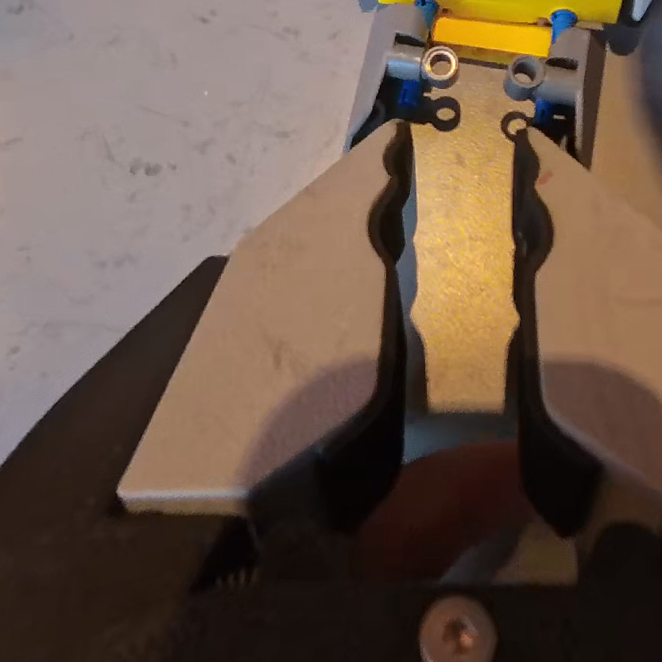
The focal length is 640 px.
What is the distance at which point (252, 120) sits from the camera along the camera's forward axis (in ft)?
0.514

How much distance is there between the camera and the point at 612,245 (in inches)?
3.51

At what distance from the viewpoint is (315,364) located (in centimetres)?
8.2

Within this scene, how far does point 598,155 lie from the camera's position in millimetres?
139

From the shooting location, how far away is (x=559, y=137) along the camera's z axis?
0.135 metres

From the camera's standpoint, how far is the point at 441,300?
0.147 m

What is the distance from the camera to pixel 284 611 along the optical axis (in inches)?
2.34

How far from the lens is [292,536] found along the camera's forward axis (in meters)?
0.067

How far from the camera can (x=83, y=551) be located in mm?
71
